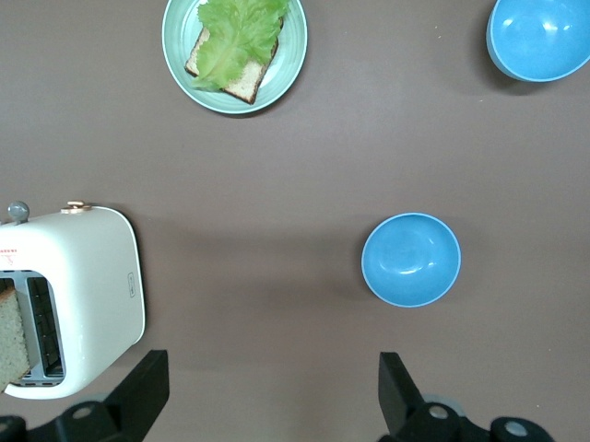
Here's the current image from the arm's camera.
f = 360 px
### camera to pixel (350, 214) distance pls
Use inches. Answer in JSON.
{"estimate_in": 20.9}

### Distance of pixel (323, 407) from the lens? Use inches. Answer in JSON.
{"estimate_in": 23.3}

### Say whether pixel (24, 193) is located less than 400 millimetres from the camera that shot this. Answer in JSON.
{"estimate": false}

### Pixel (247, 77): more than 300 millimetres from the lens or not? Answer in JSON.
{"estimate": true}

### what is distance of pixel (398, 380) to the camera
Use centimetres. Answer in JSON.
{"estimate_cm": 12.4}

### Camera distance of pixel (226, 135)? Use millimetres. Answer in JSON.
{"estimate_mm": 524}

